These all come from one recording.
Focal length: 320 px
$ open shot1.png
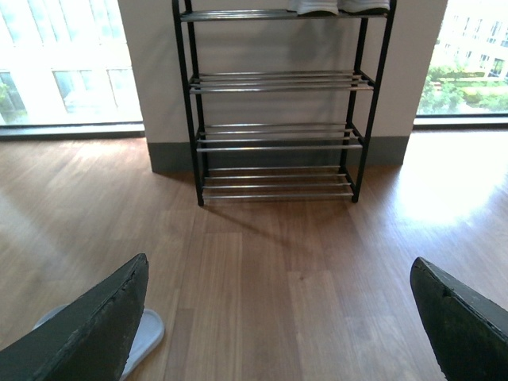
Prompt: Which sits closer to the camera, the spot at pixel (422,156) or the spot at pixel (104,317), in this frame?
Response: The spot at pixel (104,317)

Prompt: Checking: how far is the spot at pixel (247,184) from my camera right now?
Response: 1094 millimetres

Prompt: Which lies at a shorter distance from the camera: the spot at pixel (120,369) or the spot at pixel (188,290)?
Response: The spot at pixel (120,369)

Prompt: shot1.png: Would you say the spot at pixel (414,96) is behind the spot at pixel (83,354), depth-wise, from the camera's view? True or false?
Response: True

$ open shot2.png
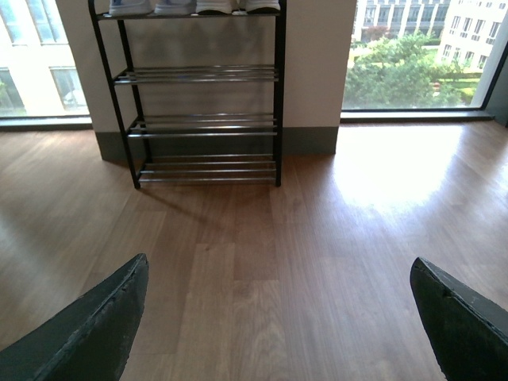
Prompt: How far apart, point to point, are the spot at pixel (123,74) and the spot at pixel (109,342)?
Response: 1107 millimetres

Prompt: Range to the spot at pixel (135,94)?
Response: 1107 millimetres

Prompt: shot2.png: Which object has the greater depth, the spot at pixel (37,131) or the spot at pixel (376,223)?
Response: The spot at pixel (37,131)

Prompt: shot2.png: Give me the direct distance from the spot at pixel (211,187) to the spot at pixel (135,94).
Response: 429 millimetres

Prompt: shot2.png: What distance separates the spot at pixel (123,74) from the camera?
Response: 1022 millimetres

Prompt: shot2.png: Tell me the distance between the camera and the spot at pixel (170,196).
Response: 1031 millimetres

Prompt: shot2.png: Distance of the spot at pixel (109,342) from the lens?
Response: 76 millimetres

